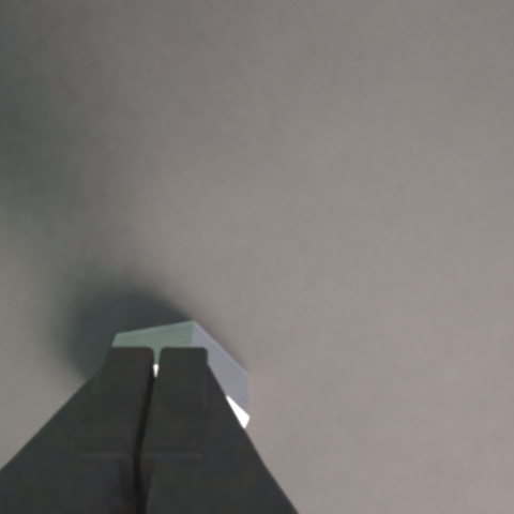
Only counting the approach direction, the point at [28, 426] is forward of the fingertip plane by 1.3 inches.
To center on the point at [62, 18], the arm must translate left.
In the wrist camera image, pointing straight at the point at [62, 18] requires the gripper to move up.
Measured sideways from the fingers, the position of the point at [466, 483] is 2.9 inches to the right.
